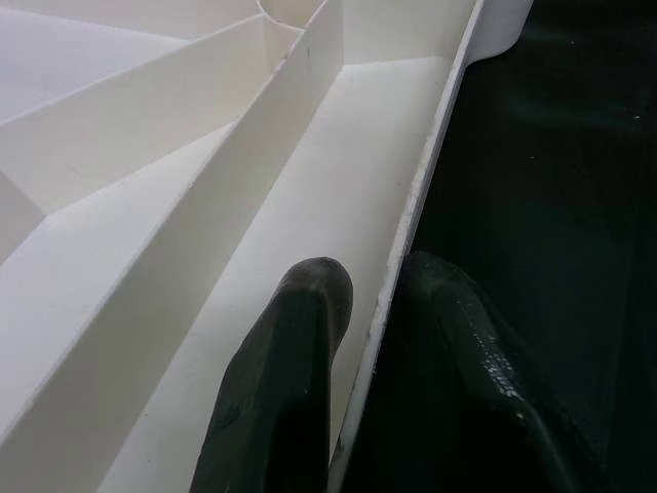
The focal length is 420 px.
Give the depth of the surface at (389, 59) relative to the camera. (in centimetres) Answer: 21.2
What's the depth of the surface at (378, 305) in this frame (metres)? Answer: 0.080
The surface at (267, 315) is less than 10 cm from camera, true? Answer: yes
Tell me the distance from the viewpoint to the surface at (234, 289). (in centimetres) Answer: 14.6
